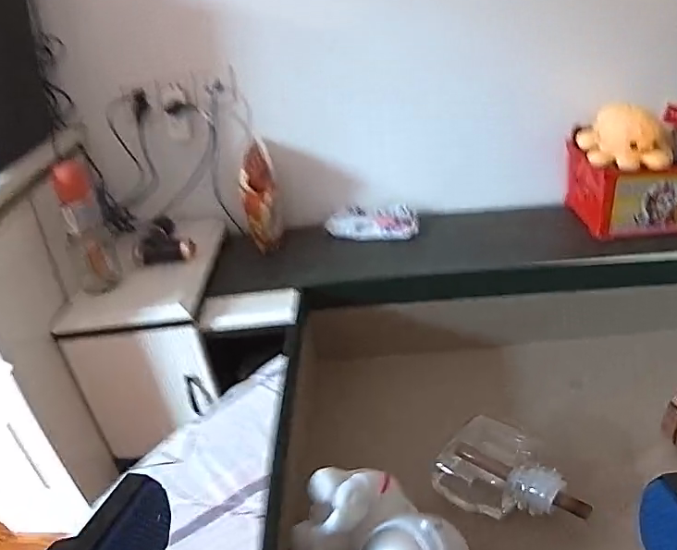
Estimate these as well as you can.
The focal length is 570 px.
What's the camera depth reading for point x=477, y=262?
42.5 inches
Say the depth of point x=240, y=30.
43.9 inches
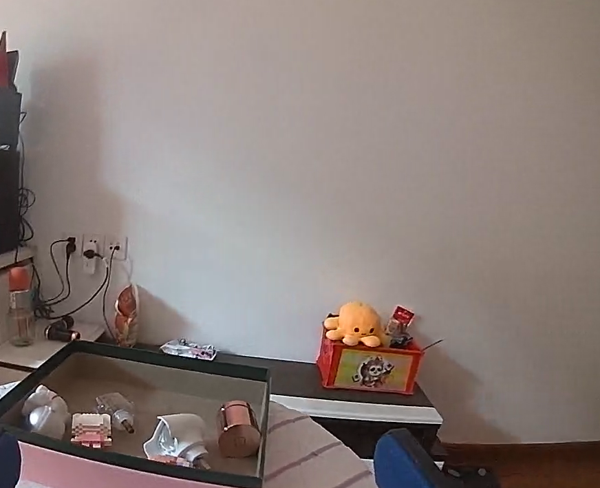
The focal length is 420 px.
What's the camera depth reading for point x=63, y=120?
52.9 inches
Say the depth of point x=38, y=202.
53.6 inches
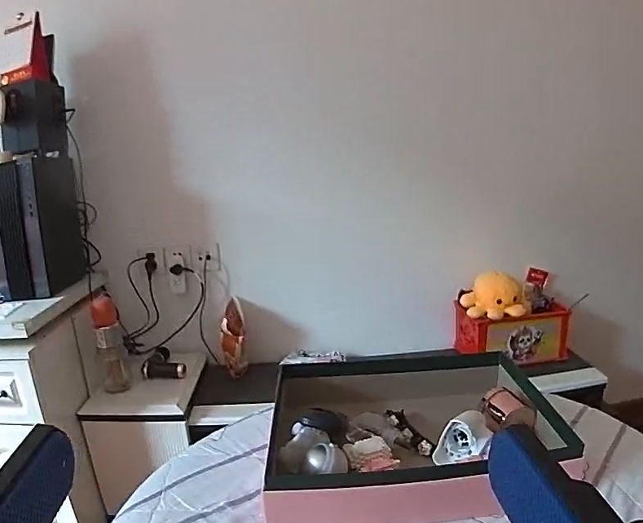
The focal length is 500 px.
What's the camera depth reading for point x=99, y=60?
54.4 inches
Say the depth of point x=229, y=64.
55.8 inches
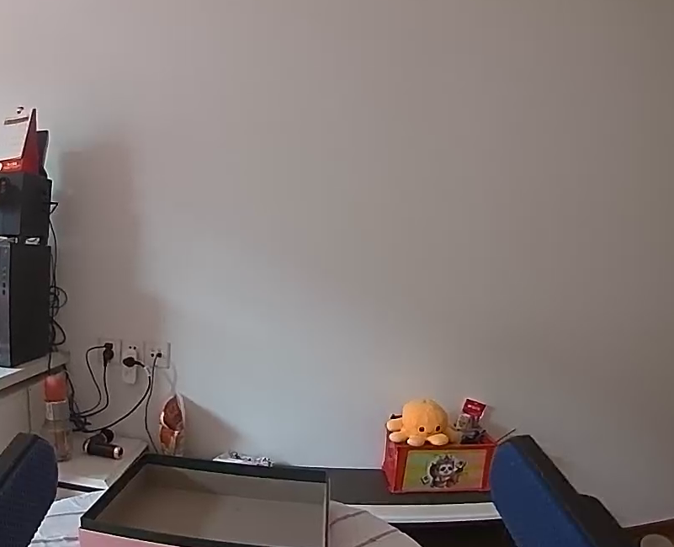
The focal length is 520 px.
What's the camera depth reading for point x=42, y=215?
57.9 inches
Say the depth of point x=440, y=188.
67.2 inches
